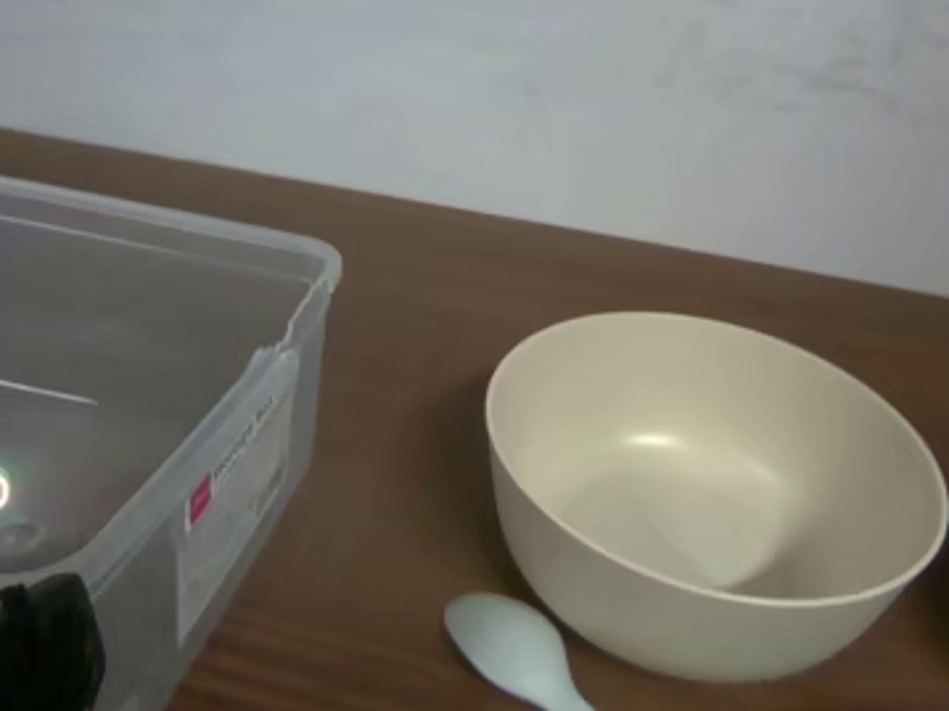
> From the middle of the image, which direction, right or left, should a sideways sweep go so that it reaches the border having never met the cream bowl at 722,503?
left
> Turned upside down by a half turn, would the image show the container at 1,360 in its left half?
no
> If this photo were flipped left-to-right, on which side would the cream bowl at 722,503 appear, left or right?
left
